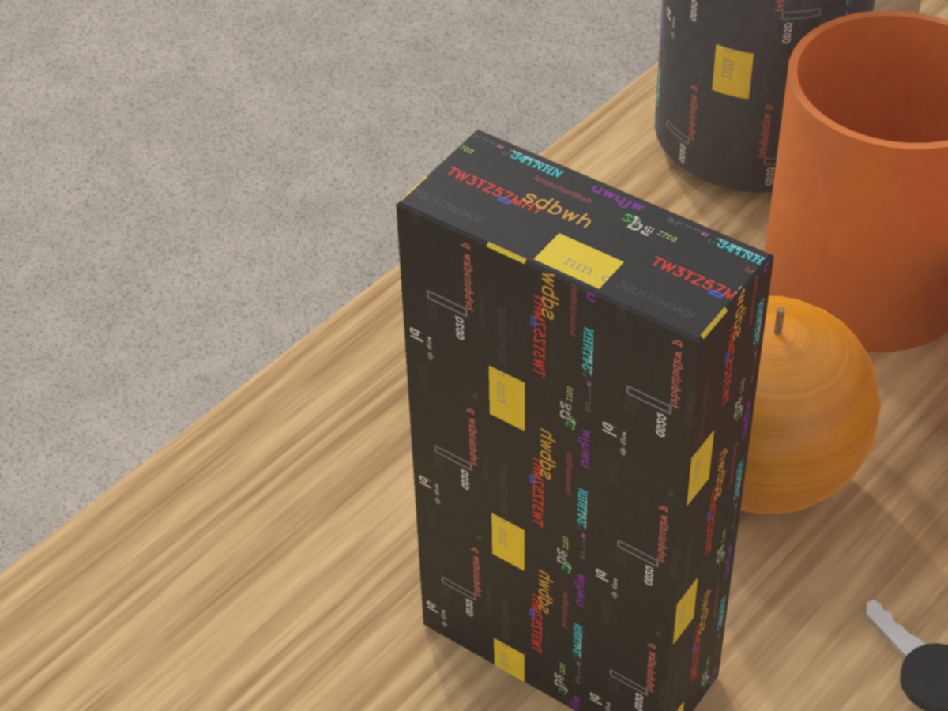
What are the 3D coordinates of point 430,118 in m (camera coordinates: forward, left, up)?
(2.175, 0.051, 0.278)

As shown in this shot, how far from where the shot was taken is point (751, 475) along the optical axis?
1.890ft

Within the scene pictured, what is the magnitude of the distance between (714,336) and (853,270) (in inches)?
8.80

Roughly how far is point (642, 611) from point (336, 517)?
14.5cm

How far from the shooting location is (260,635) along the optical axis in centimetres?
58.4

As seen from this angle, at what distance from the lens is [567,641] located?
53.8 centimetres

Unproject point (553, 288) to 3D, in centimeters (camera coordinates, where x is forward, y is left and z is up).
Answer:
(44.2, -1.9, 1.6)

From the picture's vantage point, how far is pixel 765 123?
2.277 ft

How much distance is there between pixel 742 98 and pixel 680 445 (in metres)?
0.269

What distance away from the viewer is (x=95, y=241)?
80.16 inches

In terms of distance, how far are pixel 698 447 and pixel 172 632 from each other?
0.209 metres

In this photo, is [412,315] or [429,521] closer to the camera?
[412,315]

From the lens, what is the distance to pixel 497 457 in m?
0.501

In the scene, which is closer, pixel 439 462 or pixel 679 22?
pixel 439 462

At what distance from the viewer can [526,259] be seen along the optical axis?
0.443 metres

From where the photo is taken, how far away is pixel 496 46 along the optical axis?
7.448 feet

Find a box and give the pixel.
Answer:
[577, 424]

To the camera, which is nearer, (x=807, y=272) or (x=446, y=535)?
(x=446, y=535)
